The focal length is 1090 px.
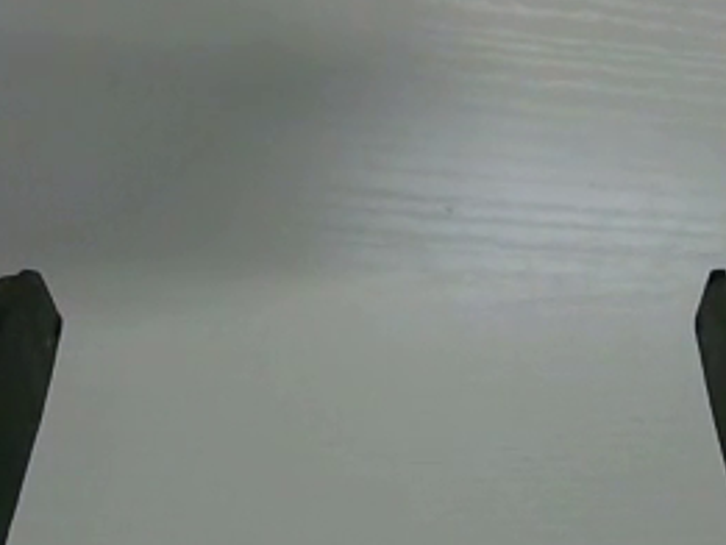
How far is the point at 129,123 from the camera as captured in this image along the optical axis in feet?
0.707

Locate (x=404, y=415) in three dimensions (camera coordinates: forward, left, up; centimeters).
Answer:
(26.0, -1.0, -3.3)

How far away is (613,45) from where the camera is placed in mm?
219

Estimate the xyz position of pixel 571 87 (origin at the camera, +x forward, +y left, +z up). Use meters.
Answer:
(0.223, -0.043, 0.039)

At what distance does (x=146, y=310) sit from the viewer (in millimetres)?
237

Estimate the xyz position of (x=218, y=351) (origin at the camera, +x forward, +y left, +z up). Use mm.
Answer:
(244, 31, -17)

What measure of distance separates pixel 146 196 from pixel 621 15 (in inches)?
4.08

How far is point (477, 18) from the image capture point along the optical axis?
0.213m

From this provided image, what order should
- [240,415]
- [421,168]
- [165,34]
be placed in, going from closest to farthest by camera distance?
[165,34] < [421,168] < [240,415]

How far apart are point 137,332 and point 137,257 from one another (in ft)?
0.060

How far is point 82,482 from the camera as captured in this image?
0.257m

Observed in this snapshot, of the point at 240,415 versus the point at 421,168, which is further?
the point at 240,415

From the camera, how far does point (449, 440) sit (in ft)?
0.868

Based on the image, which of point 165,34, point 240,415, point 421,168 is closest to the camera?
point 165,34

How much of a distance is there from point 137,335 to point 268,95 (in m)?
0.061

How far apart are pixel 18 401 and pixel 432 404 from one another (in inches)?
5.16

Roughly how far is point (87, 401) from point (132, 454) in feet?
0.057

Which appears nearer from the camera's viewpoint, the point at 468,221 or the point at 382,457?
the point at 468,221

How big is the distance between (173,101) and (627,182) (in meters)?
0.098

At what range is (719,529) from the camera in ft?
0.955

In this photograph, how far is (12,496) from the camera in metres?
0.142

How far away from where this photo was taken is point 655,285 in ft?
0.820
